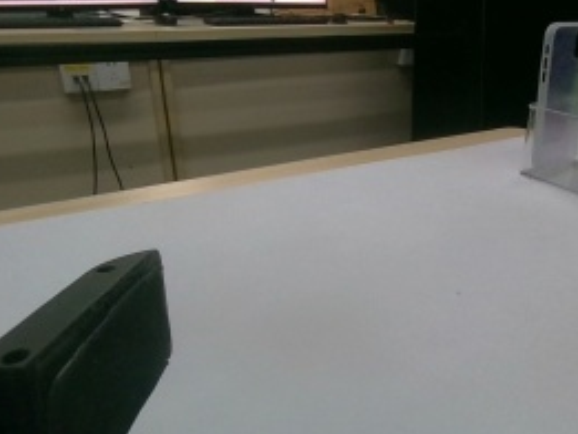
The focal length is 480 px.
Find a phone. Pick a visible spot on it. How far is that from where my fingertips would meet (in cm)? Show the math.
Where the fingertips would meet: at (380, 271), depth ~ 11.4 cm
Phone: at (565, 49), depth ~ 46.3 cm
Forward = object depth - fingertip depth = 46.3 - 11.4 = 34.9 cm
Right of the fingertips ~ 21.0 cm
Down from the fingertips ~ -19.2 cm
Distance = sqrt(forward**2 + right**2 + down**2) = sqrt(34.9**2 + 21.0**2 + (-19.2)**2) = 45.0 cm
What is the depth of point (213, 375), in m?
0.240
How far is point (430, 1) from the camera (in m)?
1.355
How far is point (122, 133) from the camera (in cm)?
140.0
